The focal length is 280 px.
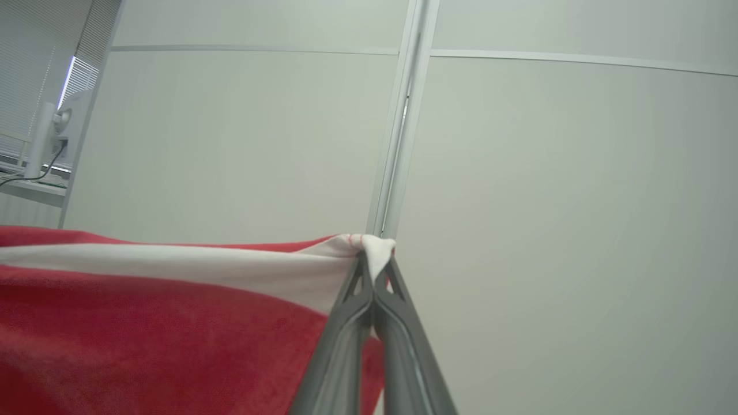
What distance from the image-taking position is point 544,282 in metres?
0.564

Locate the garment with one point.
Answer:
[145,335]

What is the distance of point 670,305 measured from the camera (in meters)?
0.508

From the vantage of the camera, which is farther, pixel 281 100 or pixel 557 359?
pixel 281 100

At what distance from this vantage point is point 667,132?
53.5 cm

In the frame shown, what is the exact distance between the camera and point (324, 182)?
2.282 feet

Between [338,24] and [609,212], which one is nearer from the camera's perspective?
[609,212]

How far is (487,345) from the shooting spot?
578 mm

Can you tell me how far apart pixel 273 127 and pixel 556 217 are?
0.694 meters

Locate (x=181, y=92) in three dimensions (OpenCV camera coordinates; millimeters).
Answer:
(-552, -408, 825)

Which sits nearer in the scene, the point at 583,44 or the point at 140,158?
the point at 583,44

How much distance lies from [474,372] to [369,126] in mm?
591

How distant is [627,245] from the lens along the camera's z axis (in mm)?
535

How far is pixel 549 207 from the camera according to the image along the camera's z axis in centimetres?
57.4

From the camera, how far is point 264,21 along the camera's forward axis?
778mm

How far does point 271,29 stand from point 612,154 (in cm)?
88.1

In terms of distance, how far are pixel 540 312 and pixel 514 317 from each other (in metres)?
0.050

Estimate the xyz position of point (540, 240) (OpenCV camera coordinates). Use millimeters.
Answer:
(349, 19, 573)
